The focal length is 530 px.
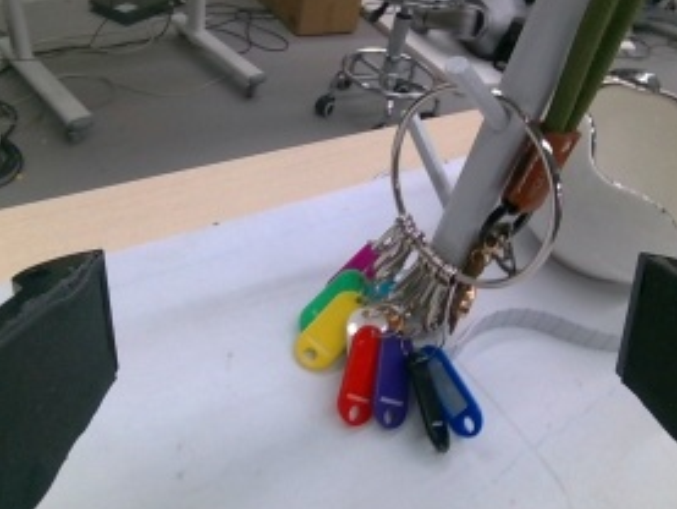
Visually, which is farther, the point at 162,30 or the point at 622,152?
the point at 162,30

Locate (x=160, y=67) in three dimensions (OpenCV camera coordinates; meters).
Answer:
(-0.594, -0.623, 1.713)

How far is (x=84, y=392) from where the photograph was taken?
0.255 feet

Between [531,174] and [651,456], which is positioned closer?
[531,174]

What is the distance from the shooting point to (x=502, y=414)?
274 millimetres

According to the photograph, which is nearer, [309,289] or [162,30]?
[309,289]

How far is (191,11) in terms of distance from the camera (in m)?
1.755

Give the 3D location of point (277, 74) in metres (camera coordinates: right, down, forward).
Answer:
(-0.217, -0.636, 1.846)

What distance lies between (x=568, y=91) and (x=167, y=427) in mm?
210

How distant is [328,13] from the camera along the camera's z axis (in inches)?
82.86

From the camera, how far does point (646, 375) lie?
0.300ft

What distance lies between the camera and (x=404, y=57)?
1760mm

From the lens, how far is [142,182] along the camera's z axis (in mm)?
367

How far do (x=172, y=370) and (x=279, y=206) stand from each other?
13.9 centimetres

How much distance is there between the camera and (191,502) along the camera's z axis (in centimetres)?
21.1

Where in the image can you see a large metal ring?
[477,184]

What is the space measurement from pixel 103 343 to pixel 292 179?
32.4 cm

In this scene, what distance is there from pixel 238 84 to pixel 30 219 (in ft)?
5.012
